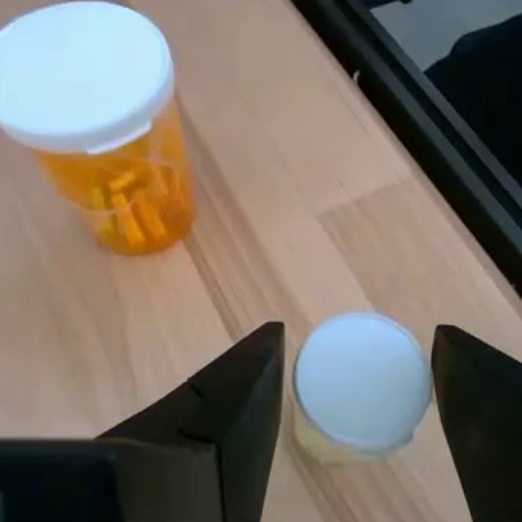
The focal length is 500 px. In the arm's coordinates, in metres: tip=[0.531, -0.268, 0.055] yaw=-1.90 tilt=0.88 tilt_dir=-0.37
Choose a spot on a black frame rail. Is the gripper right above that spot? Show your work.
Black frame rail: at (493, 212)
Going straight down, the gripper lands at: (361, 350)
Gap right in the image ≈ 0.058 m
Gap up in the image ≈ 0.071 m
Image right, in the arm's axes = (cos(yaw), sin(yaw)) = (cos(-1.90), sin(-1.90)) = (-0.323, -0.946)
Image up, in the arm's axes = (-sin(yaw), cos(yaw)) = (0.946, -0.323)
Move = gap right × image right + gap up × image up = 0.058 × (-0.323, -0.946) + 0.071 × (0.946, -0.323) = (0.048, -0.078) m
Goal = tip + move = (0.531, -0.268) + (0.048, -0.078) = (0.579, -0.346) m
Length of the move = √(0.048² + (-0.078)²) = 0.092 m
Lined up (within 0.02 m)? 0.092 ≥ 0.02, so no
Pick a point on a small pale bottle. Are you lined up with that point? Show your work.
Small pale bottle: at (356, 383)
Going straight down, the gripper lands at: (361, 350)
Gap right in the image ≈ -0.003 m
Gap up in the image ≈ -0.012 m
Image right, in the arm's axes = (cos(yaw), sin(yaw)) = (cos(-1.90), sin(-1.90)) = (-0.323, -0.946)
Image up, in the arm's axes = (-sin(yaw), cos(yaw)) = (0.946, -0.323)
Move = gap right × image right + gap up × image up = -0.003 × (-0.323, -0.946) + (-0.012) × (0.946, -0.323) = (-0.010, 0.007) m
Goal = tip + move = (0.531, -0.268) + (-0.010, 0.007) = (0.521, -0.261) m
Length of the move = √((-0.010)² + 0.007²) = 0.012 m
Lined up (within 0.02 m)? 0.012 < 0.02, so yes
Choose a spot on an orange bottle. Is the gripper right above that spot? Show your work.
Orange bottle: at (84, 128)
Going straight down, the gripper lands at: (361, 350)
Gap right in the image ≈ -0.065 m
Gap up in the image ≈ 0.045 m
Image right, in the arm's axes = (cos(yaw), sin(yaw)) = (cos(-1.90), sin(-1.90)) = (-0.323, -0.946)
Image up, in the arm's axes = (-sin(yaw), cos(yaw)) = (0.946, -0.323)
Move = gap right × image right + gap up × image up = -0.065 × (-0.323, -0.946) + 0.045 × (0.946, -0.323) = (0.064, 0.047) m
Goal = tip + move = (0.531, -0.268) + (0.064, 0.047) = (0.595, -0.221) m
Length of the move = √(0.064² + 0.047²) = 0.079 m
Lined up (within 0.02 m)? 0.079 ≥ 0.02, so no
